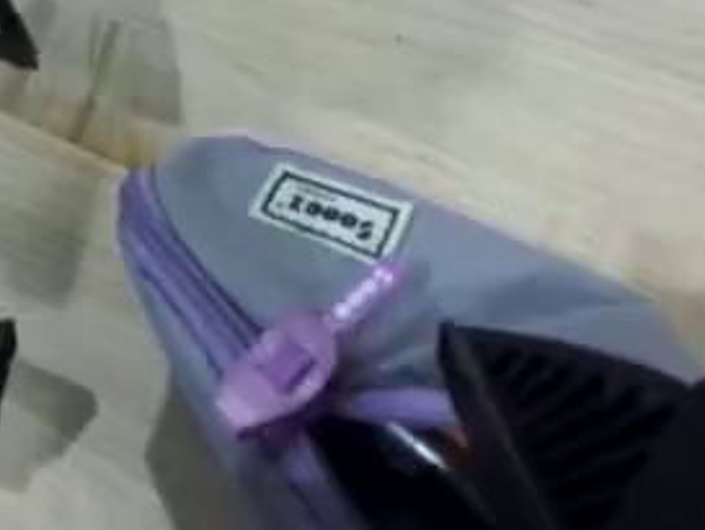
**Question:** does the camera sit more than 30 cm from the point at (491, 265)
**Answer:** nope

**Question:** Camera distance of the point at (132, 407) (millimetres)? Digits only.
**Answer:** 312

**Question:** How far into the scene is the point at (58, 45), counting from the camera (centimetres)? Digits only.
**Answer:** 33.1

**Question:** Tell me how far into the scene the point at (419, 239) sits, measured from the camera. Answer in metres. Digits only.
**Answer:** 0.244

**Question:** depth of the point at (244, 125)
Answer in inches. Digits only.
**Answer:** 12.3

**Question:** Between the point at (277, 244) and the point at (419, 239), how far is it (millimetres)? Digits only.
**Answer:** 36

